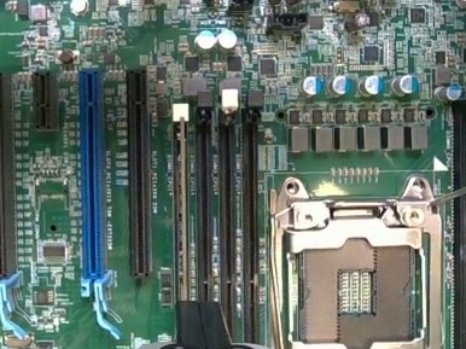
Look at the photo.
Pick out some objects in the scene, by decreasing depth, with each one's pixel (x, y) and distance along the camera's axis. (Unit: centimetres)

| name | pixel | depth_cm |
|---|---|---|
| black PCIe slot | [139, 143] | 20.9 |
| cylindrical capacitor | [371, 86] | 20.3 |
| cylindrical capacitor | [310, 86] | 20.3 |
| cylindrical capacitor | [405, 85] | 20.3 |
| cylindrical capacitor | [452, 93] | 20.3 |

